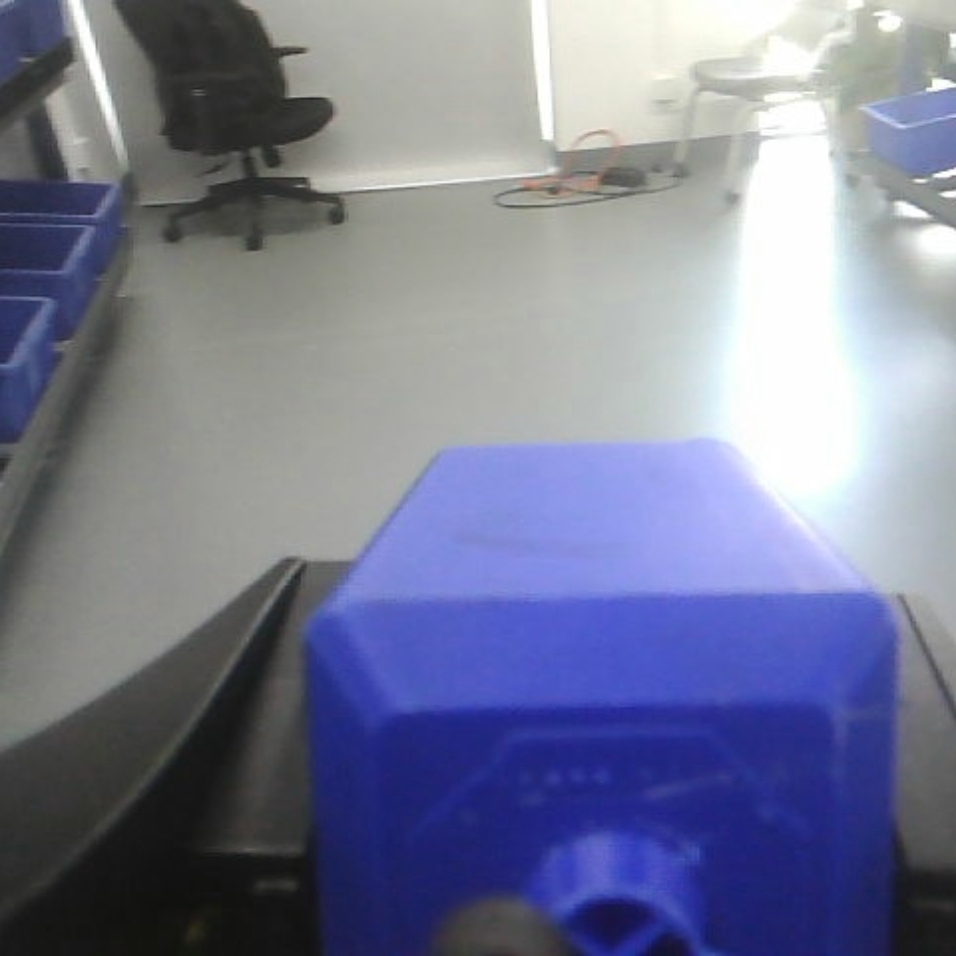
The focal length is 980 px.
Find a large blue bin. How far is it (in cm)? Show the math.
Pixel: (600, 682)
Edge pixels: (309, 699), (893, 699)
Size in pixels = 893 - 309 = 584 px
True size ~ 4.4 cm
Distance = focal length * true size / size in pixels = 980 * 4.4 / 584 = 7.4 cm
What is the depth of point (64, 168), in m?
2.906
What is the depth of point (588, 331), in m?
2.696
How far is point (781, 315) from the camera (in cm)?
272.4
